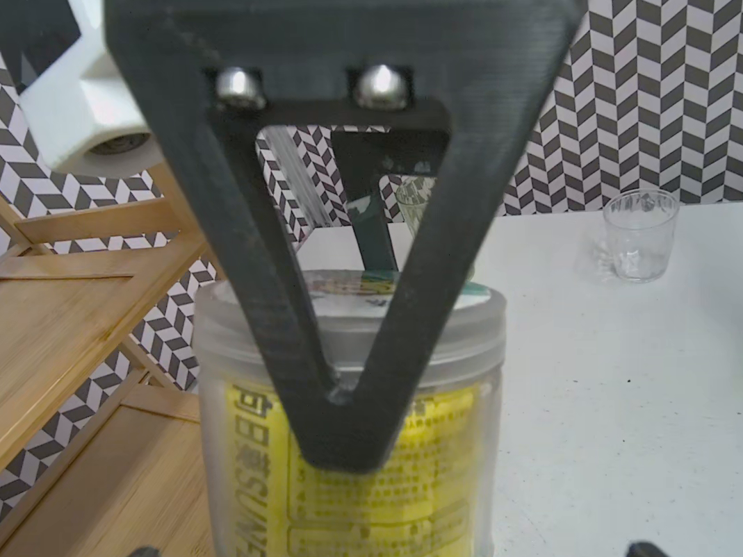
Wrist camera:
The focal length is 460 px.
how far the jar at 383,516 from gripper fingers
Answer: 0.3 in
